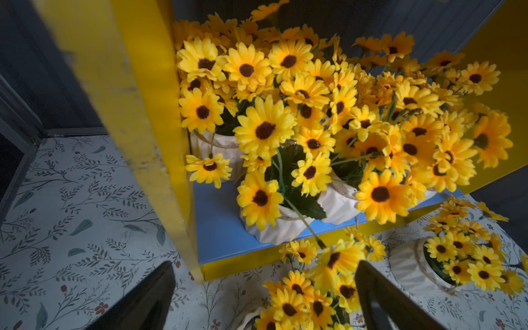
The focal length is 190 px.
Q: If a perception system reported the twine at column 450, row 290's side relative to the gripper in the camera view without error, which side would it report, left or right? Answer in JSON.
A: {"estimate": "right"}
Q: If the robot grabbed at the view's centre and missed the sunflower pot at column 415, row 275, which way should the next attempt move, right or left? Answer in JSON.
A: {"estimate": "right"}
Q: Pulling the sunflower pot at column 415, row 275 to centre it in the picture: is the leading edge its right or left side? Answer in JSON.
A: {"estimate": "left"}
